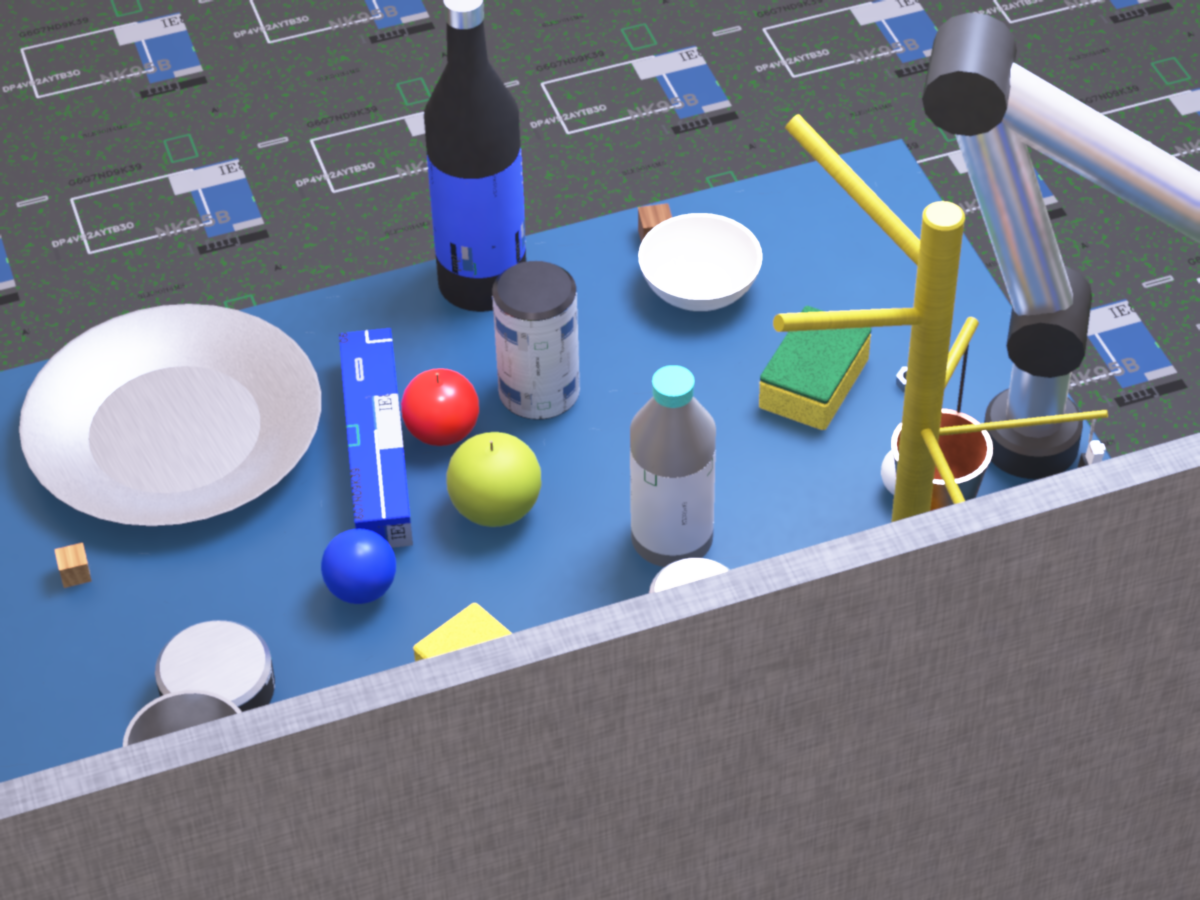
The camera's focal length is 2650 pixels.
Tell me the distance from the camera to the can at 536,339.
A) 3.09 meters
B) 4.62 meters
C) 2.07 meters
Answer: C
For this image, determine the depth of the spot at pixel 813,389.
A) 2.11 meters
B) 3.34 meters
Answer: A
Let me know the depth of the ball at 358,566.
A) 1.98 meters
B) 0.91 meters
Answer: A
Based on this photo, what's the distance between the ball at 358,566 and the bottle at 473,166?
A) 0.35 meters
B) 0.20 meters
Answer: A
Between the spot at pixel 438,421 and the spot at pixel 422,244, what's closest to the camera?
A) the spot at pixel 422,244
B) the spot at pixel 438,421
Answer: B
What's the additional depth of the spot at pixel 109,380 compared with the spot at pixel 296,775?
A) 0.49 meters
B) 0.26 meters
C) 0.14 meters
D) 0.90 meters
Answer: D
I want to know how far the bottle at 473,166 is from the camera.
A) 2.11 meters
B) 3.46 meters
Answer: A
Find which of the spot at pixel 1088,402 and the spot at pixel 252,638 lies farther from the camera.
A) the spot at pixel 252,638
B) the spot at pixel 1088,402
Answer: B
